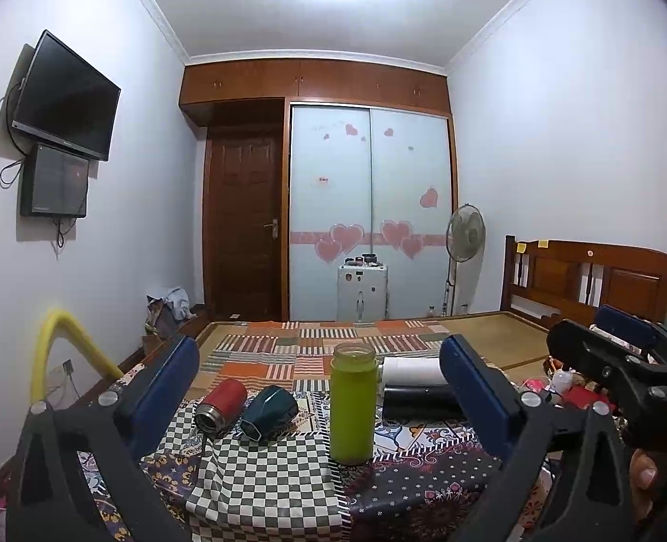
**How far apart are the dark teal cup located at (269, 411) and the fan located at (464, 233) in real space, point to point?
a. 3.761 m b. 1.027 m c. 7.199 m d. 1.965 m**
d.

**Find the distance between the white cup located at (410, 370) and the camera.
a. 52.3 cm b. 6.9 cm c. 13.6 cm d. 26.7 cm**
a.

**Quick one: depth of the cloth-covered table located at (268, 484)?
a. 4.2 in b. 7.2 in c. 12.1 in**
c.

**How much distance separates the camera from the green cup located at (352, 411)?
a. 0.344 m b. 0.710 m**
a.

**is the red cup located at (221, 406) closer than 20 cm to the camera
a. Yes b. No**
b.

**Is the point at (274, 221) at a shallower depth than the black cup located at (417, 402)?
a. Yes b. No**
b.

